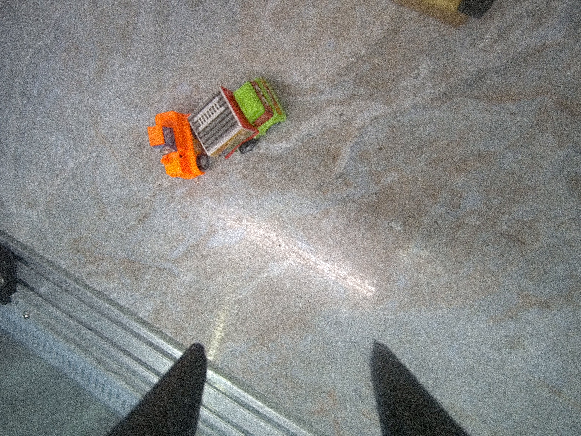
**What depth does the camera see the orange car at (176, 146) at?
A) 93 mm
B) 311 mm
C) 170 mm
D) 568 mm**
C) 170 mm

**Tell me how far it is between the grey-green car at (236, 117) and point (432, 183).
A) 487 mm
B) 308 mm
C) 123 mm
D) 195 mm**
C) 123 mm

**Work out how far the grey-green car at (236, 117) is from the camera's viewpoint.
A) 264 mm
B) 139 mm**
B) 139 mm

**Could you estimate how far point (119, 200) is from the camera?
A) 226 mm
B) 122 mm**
A) 226 mm

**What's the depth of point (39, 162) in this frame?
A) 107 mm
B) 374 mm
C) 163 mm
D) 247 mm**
D) 247 mm

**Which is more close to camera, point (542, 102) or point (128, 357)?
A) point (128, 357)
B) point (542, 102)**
B) point (542, 102)

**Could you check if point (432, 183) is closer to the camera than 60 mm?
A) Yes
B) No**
B) No

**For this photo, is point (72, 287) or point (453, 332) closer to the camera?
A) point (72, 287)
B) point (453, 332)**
B) point (453, 332)

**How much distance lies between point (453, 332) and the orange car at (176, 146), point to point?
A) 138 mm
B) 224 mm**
B) 224 mm

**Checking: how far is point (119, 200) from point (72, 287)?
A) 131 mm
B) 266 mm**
A) 131 mm

